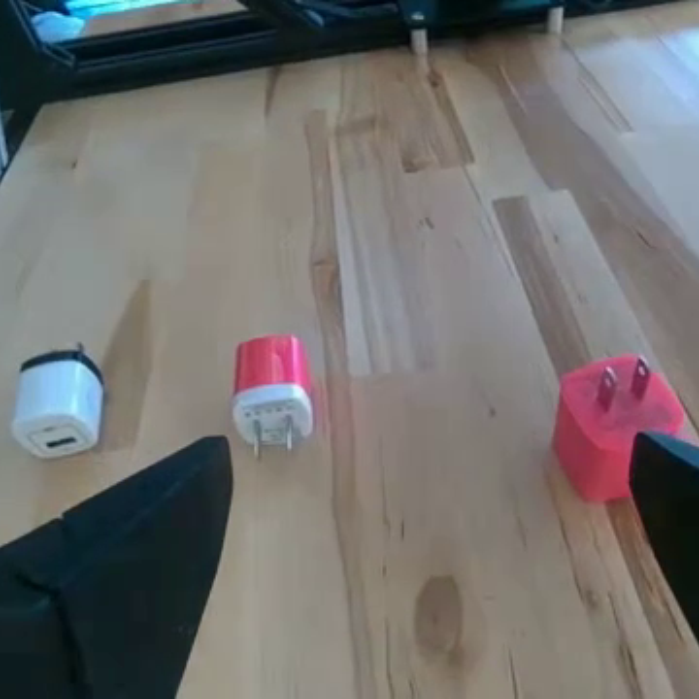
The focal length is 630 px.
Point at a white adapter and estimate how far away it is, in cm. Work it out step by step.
Location: (59, 404)
Edge pixels: (58, 352), (58, 457)
Apparent span = 457 - 352 = 105 px
Real span ~ 4.4 cm
Distance from the camera = focal length * real span / apparent span = 630 * 4.4 / 105 = 26.4 cm
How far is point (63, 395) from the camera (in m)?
0.26
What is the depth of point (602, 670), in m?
0.19
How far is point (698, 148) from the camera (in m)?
0.37
